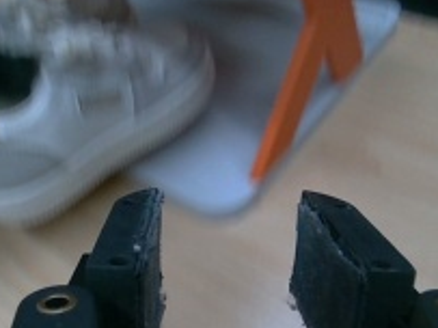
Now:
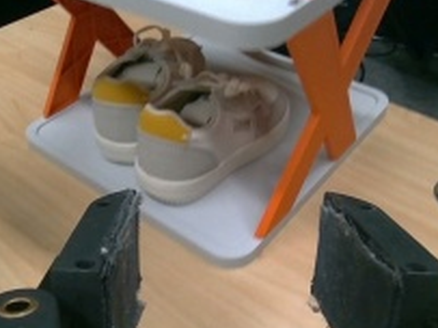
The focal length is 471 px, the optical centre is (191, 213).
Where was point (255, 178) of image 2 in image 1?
[244, 109]
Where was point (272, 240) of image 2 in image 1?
[272, 185]
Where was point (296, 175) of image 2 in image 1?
[294, 103]
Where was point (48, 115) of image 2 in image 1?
hidden
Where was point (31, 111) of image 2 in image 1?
out of view
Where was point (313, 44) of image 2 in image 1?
out of view
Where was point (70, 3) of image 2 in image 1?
out of view
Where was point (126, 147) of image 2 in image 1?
hidden
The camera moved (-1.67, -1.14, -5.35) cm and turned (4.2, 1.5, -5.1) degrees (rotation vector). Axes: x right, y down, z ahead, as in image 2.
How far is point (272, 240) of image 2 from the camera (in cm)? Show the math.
In image 1: (272, 185)
Lens distortion: small
With the camera's turn undone = (272, 185) rotated by (-4.2, -1.5, 5.1) degrees = (260, 226)
Shift in y = 226 - 240 = -14 px
Pixels from centre = 226 - 213 = 13 px
Depth = (focal length × move down - pixels from centre × move ahead) / shift = (471 × (-1.14) - 13 × (-5.35)) / (-14) = (-536.94 - (-69.55)) / (-14) = -467.39 / (-14) = 33.4 cm
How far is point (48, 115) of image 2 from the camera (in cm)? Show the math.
In image 1: hidden, so can't triangulate
Depth by eye ≈ 42.9 cm
